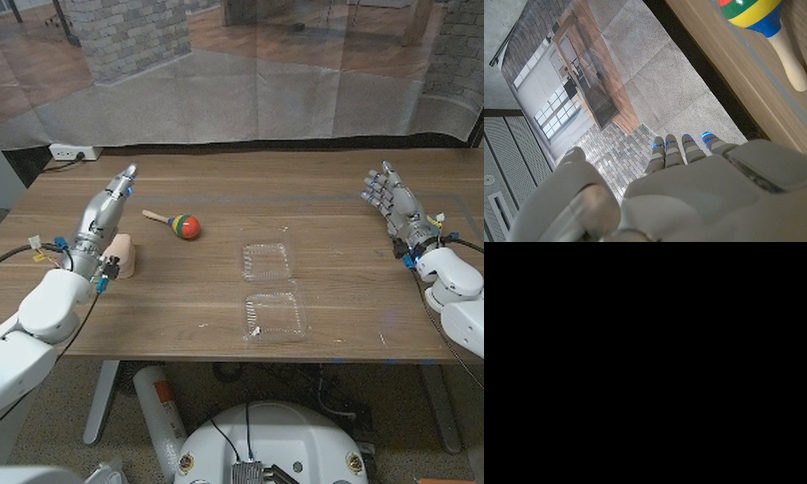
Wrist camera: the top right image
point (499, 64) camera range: 0.83 m.
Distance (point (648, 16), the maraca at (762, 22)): 0.48 m.
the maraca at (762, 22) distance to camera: 0.19 m.
